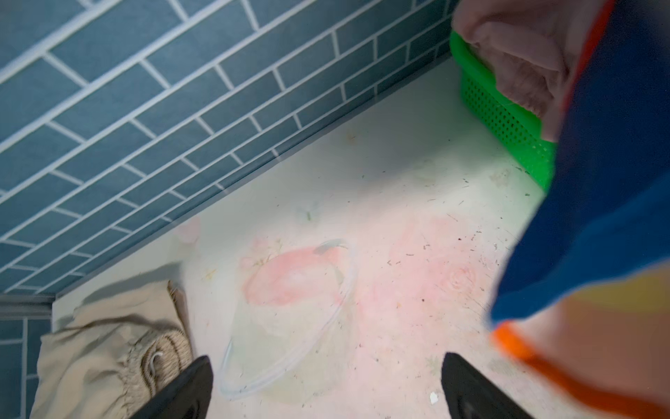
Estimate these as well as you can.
pixel x=383, y=212 depth (from camera):
36.3cm
farthest of pixel x=347, y=136 and pixel x=260, y=334:
Pixel x=347, y=136
measured depth of pixel x=246, y=44:
28.6cm
pixel x=75, y=88 camera depth:
24.9cm
real distance pixel x=347, y=136 to pixel x=246, y=44:
19.6cm
pixel x=171, y=135 camera range:
33.7cm
3D dist pixel x=171, y=135 to pixel x=66, y=373:
37.3cm
depth at pixel x=66, y=373:
35.4cm
